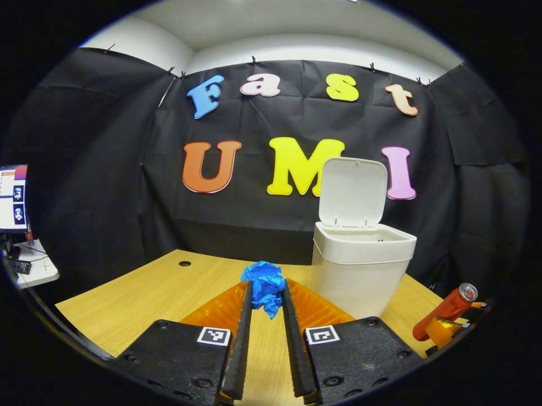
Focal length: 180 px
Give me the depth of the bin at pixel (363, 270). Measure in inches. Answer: 9.5 in
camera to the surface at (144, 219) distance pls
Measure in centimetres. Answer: 75.9 cm
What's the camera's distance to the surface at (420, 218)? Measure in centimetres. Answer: 63.9 cm
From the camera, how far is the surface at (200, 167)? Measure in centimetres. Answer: 77.2 cm
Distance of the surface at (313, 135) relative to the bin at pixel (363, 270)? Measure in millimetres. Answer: 707 mm
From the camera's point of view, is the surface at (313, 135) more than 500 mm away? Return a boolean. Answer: true
